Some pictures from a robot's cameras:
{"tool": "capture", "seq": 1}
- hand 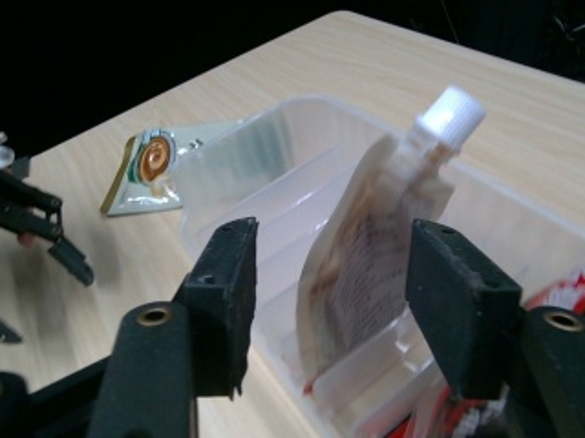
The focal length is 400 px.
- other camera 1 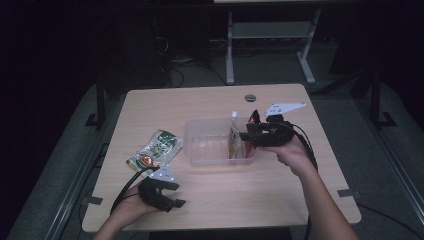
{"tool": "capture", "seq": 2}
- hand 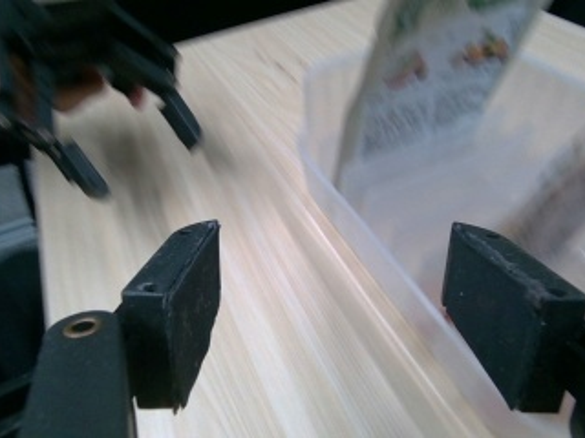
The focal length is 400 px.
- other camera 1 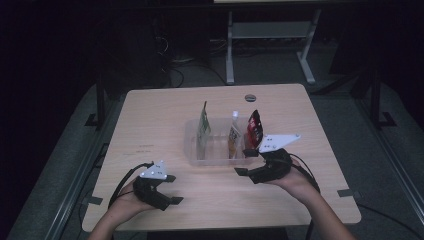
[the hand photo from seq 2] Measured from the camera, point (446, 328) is 17.7 cm away.
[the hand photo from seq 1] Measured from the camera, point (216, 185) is 29.8 cm away.
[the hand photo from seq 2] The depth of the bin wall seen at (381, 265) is 22.4 cm.
